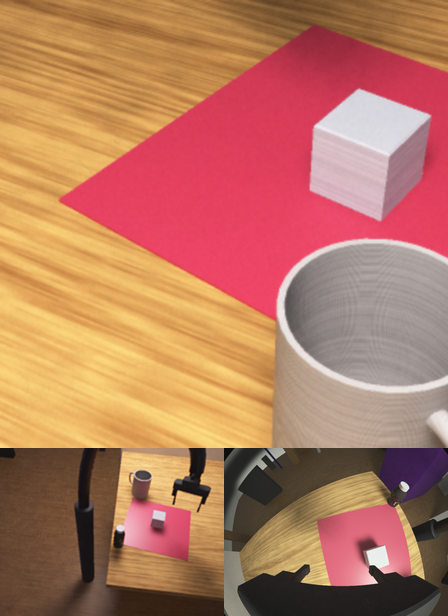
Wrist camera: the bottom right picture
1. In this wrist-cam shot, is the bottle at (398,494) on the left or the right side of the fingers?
Right
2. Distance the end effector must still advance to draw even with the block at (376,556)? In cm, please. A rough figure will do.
8 cm
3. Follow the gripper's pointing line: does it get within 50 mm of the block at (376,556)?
No
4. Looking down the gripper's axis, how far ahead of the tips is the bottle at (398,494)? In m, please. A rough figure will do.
0.08 m
